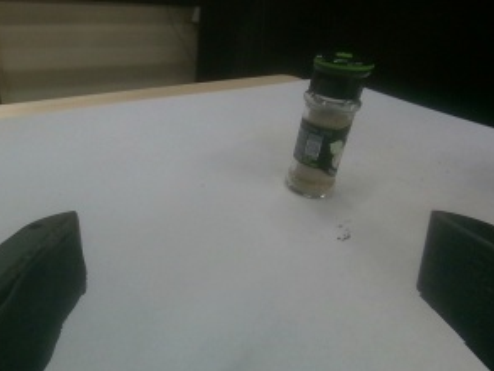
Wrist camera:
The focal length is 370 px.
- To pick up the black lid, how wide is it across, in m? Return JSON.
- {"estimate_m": 0.035}
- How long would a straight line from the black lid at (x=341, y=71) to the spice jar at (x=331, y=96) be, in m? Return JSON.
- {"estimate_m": 0.018}
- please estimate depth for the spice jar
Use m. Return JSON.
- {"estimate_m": 0.262}
